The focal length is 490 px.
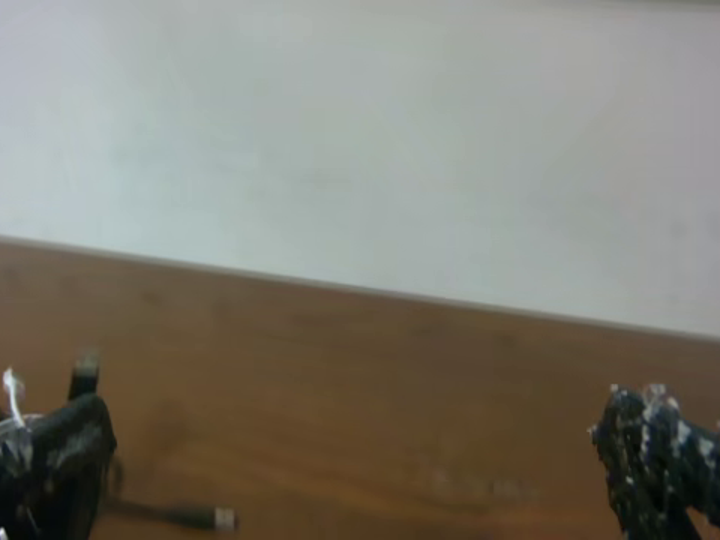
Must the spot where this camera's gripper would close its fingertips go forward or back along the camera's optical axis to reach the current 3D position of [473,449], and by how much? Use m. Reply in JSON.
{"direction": "forward", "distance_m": 0.295}

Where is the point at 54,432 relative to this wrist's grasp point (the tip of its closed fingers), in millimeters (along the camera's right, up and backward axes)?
(-47, 8, 18)

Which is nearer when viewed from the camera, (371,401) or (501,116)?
(371,401)

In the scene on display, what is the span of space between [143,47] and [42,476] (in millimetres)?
632

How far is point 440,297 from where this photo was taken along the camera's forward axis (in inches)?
25.33

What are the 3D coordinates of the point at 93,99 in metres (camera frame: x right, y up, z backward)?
(-0.345, 0.220, -0.615)

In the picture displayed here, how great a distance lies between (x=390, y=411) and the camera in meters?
0.425

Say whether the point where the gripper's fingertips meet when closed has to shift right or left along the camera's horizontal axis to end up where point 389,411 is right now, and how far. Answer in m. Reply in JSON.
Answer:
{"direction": "right", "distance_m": 0.028}

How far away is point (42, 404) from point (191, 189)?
33.1 centimetres

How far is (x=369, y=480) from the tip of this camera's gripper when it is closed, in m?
0.284

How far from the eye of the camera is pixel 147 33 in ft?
1.886

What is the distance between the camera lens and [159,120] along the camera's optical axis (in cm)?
61.2

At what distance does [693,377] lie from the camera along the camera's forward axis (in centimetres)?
51.2

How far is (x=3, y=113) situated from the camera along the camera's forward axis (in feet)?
2.100

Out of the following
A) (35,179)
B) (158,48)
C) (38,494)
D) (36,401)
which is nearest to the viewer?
(38,494)

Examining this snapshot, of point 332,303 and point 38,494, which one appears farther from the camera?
point 332,303

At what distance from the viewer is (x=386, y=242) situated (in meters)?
0.628

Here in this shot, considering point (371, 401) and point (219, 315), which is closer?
point (371, 401)

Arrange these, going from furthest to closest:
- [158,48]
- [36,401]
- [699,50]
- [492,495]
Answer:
1. [158,48]
2. [699,50]
3. [36,401]
4. [492,495]

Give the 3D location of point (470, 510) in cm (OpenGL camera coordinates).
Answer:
(7.5, -16.5, -33.5)

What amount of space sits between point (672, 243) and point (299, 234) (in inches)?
17.79

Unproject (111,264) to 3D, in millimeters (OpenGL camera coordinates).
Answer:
(-343, 7, -661)

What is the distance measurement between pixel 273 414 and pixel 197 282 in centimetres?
28.3

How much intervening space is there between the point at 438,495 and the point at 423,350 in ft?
0.630

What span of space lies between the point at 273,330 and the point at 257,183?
203 millimetres

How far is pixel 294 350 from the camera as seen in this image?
0.502 m

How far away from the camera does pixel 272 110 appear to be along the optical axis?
0.587 meters
